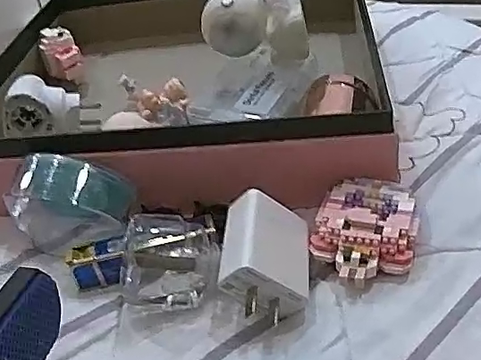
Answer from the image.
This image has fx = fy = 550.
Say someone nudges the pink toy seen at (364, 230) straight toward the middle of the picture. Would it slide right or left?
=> left
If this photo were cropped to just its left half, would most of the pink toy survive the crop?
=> no
